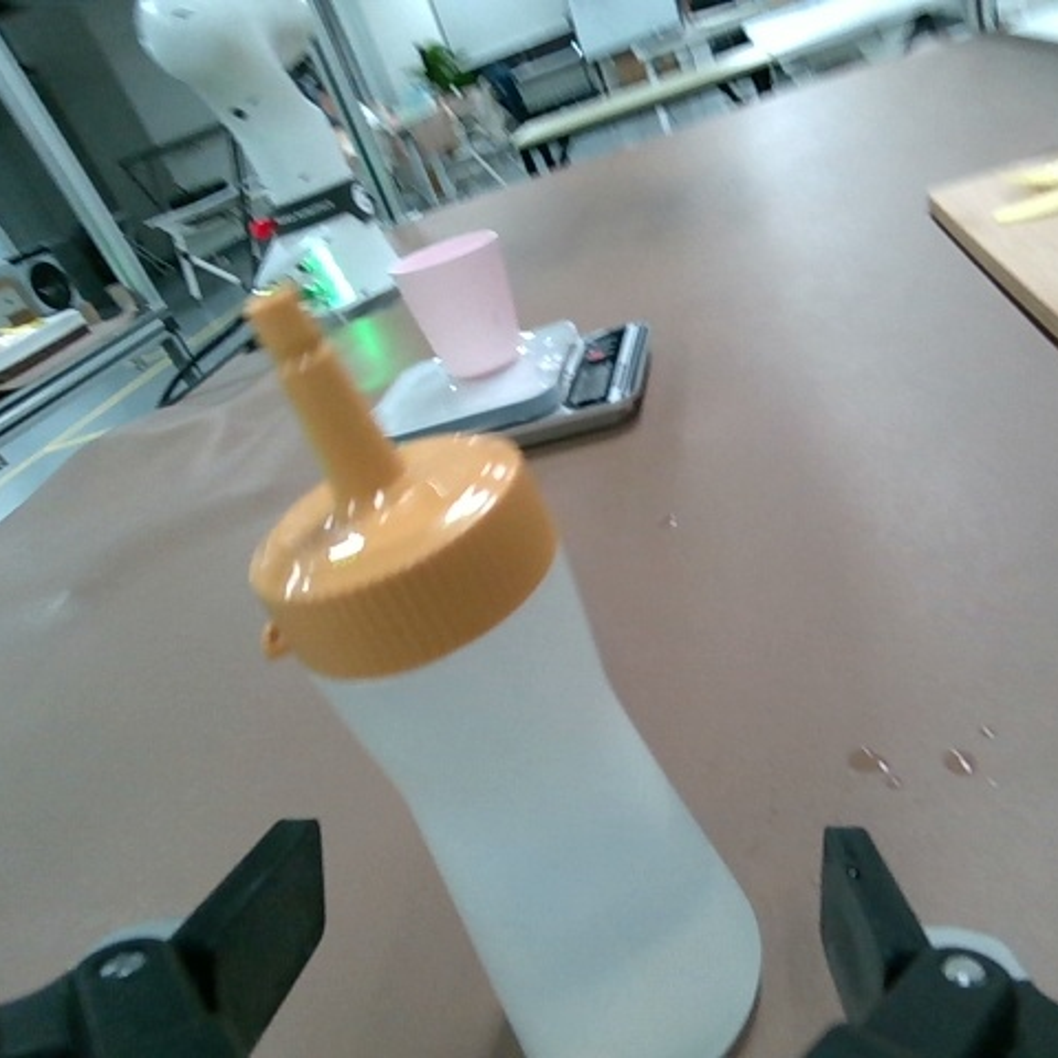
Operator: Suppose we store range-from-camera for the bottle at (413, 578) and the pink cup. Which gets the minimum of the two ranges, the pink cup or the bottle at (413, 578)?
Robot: The bottle
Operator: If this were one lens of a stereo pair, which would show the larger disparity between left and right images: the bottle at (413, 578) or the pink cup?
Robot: The bottle
